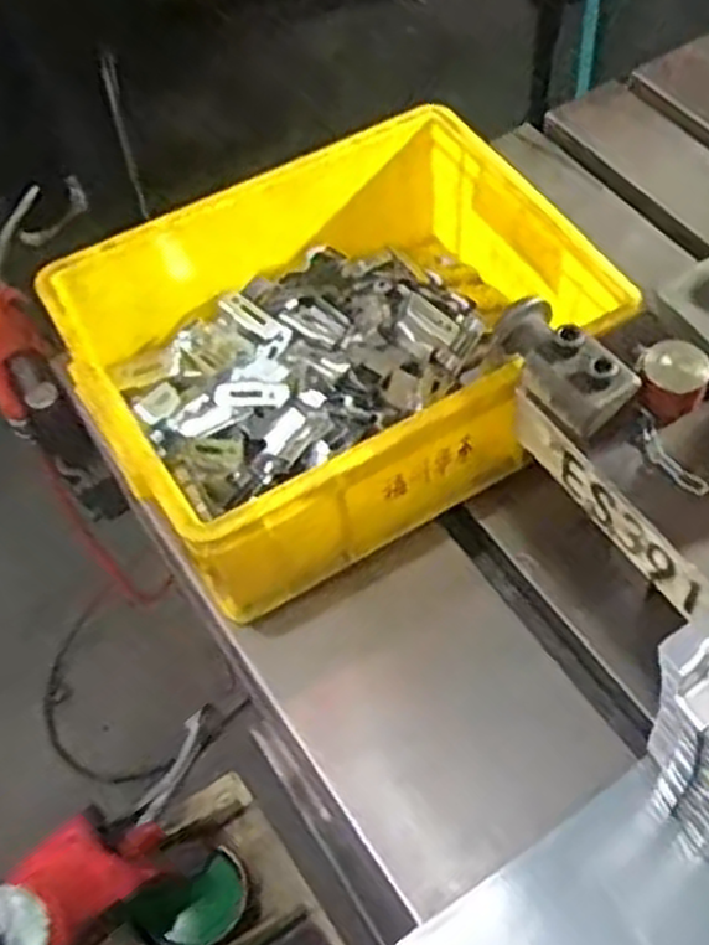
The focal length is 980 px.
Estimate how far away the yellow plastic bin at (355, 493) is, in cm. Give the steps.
Edge pixels: (123, 486), (576, 227)
Actual size ≈ 37.5 cm
Size in the image = √((576 - 123)² + (486 - 227)²) = 522 px
Distance from the camera = focal length · actual size / size in the image = 980 · 37.5 / 522 = 70.4 cm
